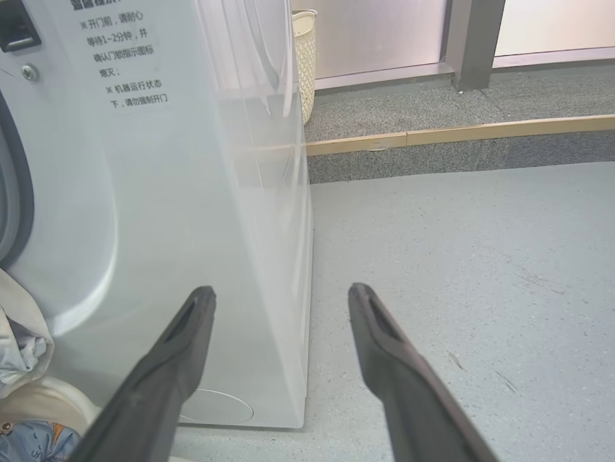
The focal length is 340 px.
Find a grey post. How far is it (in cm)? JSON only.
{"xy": [474, 18], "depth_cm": 83.4}
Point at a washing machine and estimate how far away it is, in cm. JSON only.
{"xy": [104, 108], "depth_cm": 16.7}
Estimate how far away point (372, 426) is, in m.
0.46
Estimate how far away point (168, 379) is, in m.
0.07
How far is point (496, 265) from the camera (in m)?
0.63
